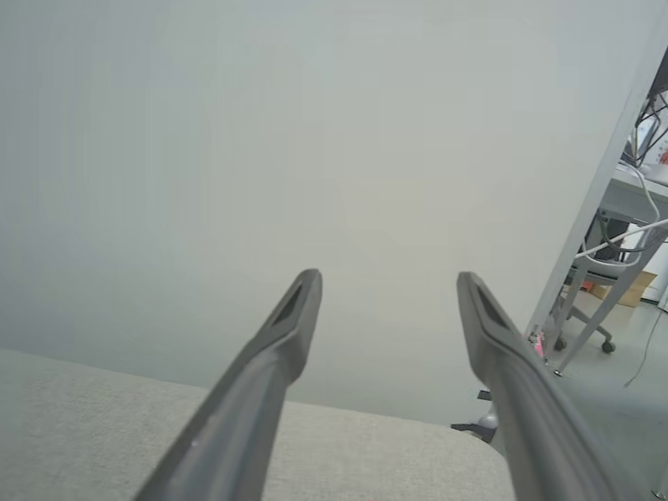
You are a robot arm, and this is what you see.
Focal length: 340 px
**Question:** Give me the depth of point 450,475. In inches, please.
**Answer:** ~14.2 in

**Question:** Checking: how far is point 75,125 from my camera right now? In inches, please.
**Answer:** ~21.5 in

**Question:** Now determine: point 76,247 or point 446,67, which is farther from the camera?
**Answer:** point 76,247

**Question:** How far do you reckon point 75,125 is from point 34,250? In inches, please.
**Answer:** ~8.9 in

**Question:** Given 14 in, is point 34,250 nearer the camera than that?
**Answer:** no

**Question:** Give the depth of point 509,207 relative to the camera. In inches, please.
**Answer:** ~20.2 in

